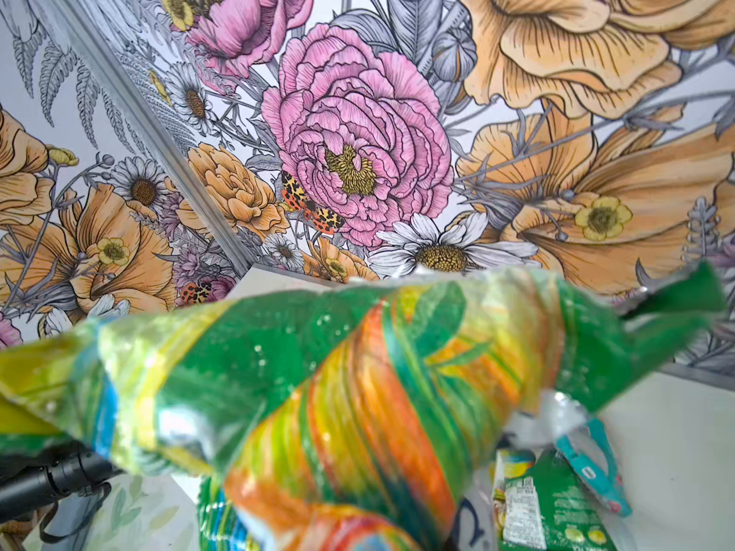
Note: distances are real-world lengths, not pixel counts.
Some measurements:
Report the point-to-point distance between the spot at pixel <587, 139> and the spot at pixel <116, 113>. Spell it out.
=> Thirty-three inches.
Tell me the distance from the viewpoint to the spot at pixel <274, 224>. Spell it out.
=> Thirty-one inches.
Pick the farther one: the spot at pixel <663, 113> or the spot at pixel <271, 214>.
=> The spot at pixel <271, 214>.
